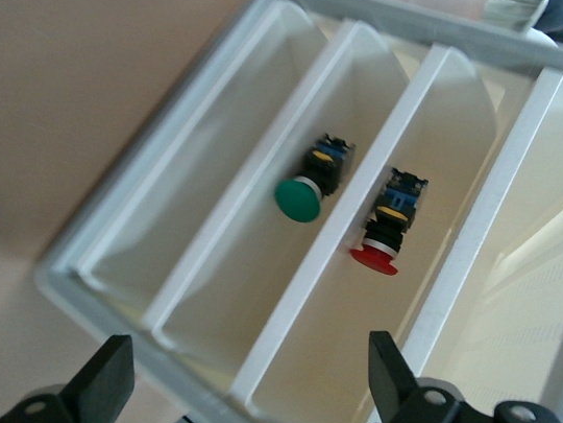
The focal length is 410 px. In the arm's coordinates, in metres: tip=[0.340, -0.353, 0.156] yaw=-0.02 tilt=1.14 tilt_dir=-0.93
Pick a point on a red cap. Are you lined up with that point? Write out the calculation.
Red cap: pixel (371, 257)
Spot straight below the gripper: (24, 171)
Error right in the image ~ 0.124 m
Error up in the image ~ -0.102 m
Image right, in the arm's axes = (cos(yaw), sin(yaw)) = (cos(-0.02), sin(-0.02)) = (1.000, -0.020)
Image up, in the arm's axes = (-sin(yaw), cos(yaw)) = (0.020, 1.000)
Move = error right * image right + error up * image up = 0.124 * (1.000, -0.020) + (-0.102) * (0.020, 1.000) = (0.122, -0.104) m
Target = tip + move = (0.340, -0.353) + (0.122, -0.104) = (0.462, -0.457) m
Distance to move = sqrt(0.122**2 + (-0.104)**2) = 0.160 m
Lined up (within 0.02 m)? 0.160 >= 0.02, so no
